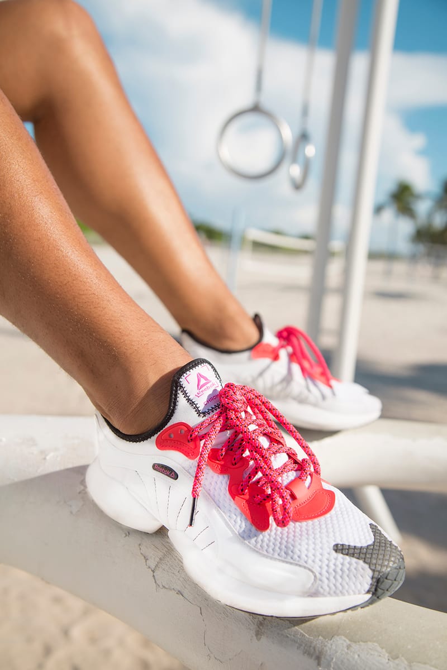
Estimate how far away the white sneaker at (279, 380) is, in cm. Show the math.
Opposite edges: (185, 330), (347, 429)
Real size across the view ≈ 31.4 cm
Size in pixels = √((347 - 185)² + (429 - 330)²) = 190 px
Focal length ≈ 550 px
Distance from the camera = focal length · real size / size in pixels = 550 · 31.4 / 190 = 90.9 cm
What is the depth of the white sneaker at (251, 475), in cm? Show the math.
Opposite edges: (175, 373), (395, 592)
Real size across the view ≈ 31.7 cm
Size in pixels = √((395 - 175)² + (592 - 373)²) = 310 px
Distance from the camera = focal length · real size / size in pixels = 550 · 31.7 / 310 = 56.2 cm
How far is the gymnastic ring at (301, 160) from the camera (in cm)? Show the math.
Opposite edges: (307, 130), (294, 190)
Real size across the view ≈ 20.3 cm
Size in pixels = √((307 - 294)² + (190 - 130)²) = 61 px
Distance from the camera = focal length · real size / size in pixels = 550 · 20.3 / 61 = 183.0 cm
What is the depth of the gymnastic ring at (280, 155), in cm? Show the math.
Opposite edges: (254, 103), (254, 180)
Real size across the view ≈ 25.9 cm
Size in pixels = 180 - 103 = 77 px
Distance from the camera = focal length · real size / size in pixels = 550 · 25.9 / 77 = 185.0 cm
